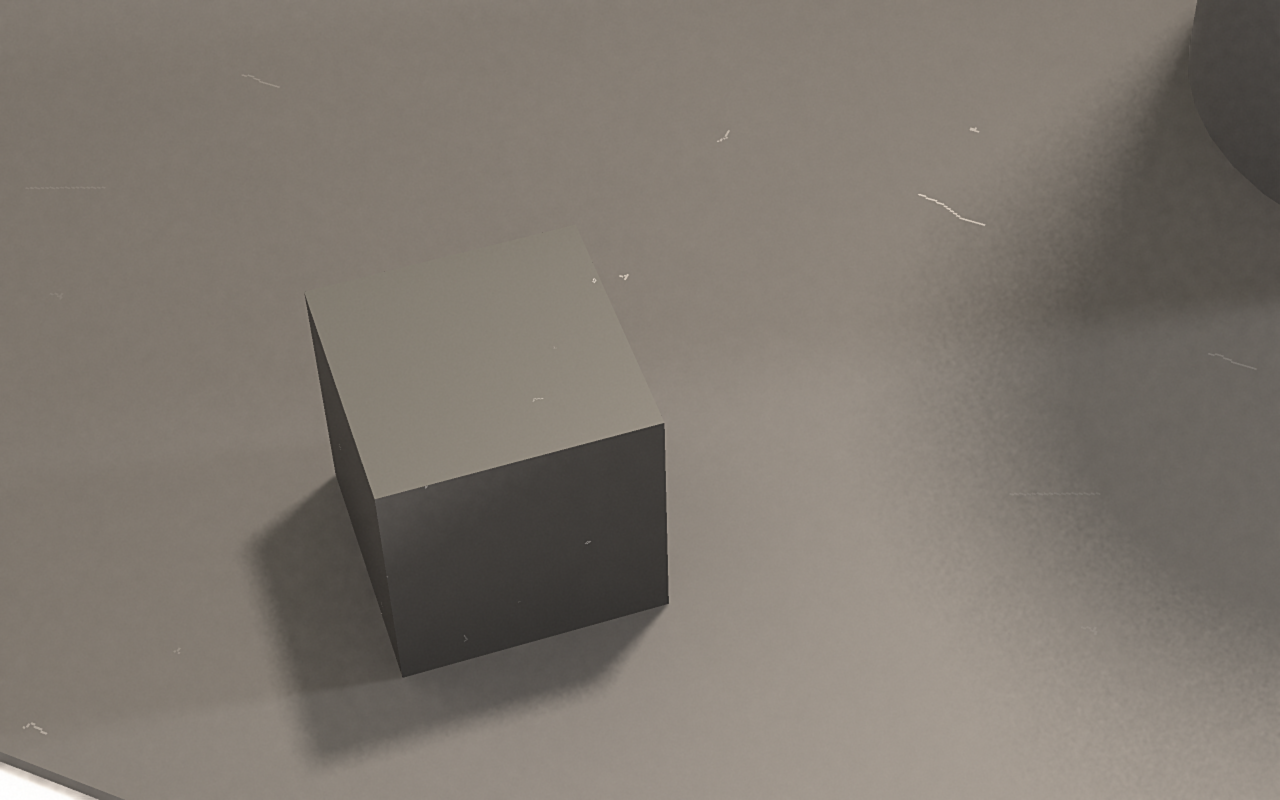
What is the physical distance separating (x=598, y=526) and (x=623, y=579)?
13mm

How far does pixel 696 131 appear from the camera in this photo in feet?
1.415

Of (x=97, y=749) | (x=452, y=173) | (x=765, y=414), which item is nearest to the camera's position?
(x=97, y=749)

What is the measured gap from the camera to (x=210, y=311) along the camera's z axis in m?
0.406

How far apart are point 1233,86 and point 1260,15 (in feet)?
0.057

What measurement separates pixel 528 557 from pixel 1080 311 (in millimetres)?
105

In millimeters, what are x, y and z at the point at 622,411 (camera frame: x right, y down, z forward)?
(-2, 2, 339)

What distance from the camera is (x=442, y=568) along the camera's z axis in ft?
1.129

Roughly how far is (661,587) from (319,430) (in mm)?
62

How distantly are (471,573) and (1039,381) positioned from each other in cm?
9.8

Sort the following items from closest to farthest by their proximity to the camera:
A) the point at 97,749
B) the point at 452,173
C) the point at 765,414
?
the point at 97,749
the point at 765,414
the point at 452,173

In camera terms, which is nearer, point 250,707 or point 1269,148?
point 250,707

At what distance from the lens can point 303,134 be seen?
43.3 cm

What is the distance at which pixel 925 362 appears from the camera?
0.396 metres

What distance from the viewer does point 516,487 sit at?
337 mm

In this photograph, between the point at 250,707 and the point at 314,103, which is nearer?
the point at 250,707

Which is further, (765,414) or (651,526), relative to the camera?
(765,414)

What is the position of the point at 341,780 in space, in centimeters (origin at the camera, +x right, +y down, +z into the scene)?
(-4.0, 5.1, 34.8)

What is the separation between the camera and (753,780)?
0.346 meters

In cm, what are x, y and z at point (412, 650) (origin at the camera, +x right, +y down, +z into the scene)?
(-3.1, 3.4, 35.5)

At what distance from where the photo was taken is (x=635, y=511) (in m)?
0.349

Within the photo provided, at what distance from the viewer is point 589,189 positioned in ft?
1.387

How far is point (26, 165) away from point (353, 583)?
0.107 metres
